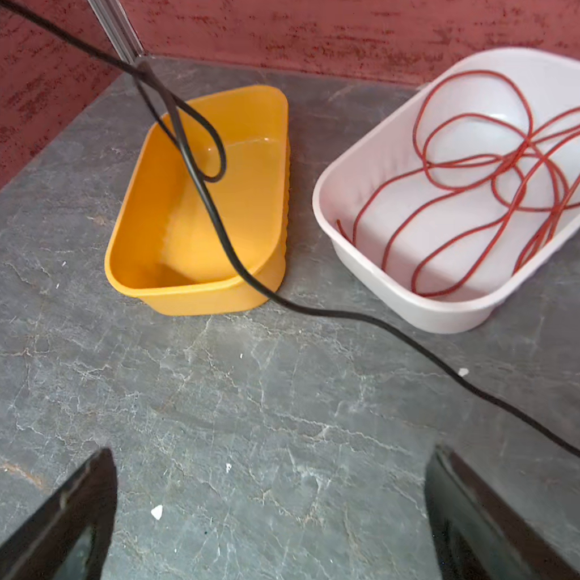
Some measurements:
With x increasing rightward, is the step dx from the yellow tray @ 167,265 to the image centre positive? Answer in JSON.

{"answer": "yes"}

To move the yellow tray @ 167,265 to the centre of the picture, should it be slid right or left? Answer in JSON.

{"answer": "right"}

